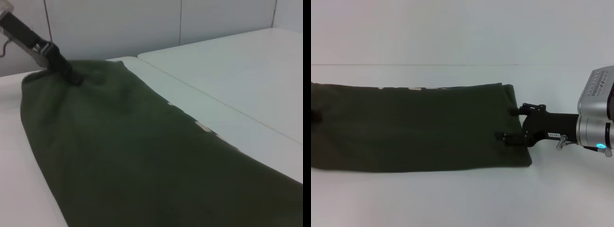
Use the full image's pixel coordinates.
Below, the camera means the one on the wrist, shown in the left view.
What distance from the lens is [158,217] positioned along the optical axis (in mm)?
288

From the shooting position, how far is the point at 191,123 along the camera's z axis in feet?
1.522

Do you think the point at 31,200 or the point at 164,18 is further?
the point at 164,18

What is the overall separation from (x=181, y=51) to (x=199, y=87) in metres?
0.278

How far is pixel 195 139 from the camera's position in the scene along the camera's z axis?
1.371ft

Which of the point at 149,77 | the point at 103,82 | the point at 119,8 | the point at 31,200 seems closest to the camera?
the point at 31,200

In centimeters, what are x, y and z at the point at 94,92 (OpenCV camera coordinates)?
(-11.3, -4.1, 54.6)

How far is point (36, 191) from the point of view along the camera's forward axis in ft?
1.120

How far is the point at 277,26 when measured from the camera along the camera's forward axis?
1.077m

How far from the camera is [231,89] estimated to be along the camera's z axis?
0.594 metres

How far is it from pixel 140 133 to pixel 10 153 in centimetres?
18.6

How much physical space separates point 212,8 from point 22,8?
22.64 inches

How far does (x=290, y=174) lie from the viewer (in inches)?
14.19

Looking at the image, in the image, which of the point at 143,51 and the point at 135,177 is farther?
the point at 143,51

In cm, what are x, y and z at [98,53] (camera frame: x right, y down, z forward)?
(-16.2, -17.5, 82.8)

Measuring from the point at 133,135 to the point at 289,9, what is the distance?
870 millimetres

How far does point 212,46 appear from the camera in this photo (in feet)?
2.942
